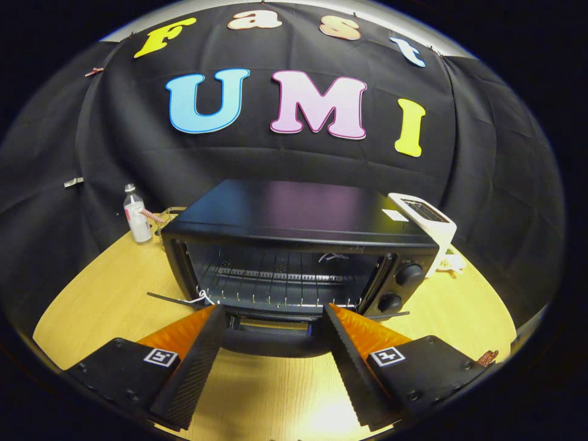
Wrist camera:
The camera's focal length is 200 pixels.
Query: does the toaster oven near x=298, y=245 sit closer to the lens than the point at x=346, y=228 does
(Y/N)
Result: Y
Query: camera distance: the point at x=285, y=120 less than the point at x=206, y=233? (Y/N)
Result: N
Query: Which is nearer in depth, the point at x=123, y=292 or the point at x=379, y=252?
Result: the point at x=379, y=252
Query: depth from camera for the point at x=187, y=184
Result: approximately 67.0 cm
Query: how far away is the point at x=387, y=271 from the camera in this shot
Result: approximately 21.0 cm
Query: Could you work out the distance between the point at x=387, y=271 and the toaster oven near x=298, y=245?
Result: approximately 11.6 cm
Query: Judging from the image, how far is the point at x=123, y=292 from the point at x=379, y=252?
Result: approximately 46.5 cm
